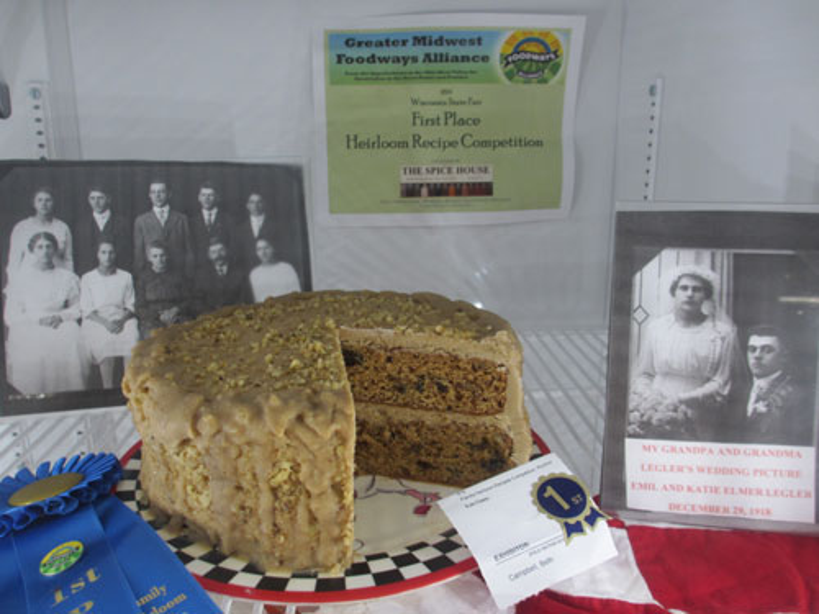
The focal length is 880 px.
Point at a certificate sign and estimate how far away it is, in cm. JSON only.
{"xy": [447, 120], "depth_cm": 94.9}
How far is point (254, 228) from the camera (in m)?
0.965
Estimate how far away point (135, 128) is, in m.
0.937
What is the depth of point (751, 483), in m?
0.762
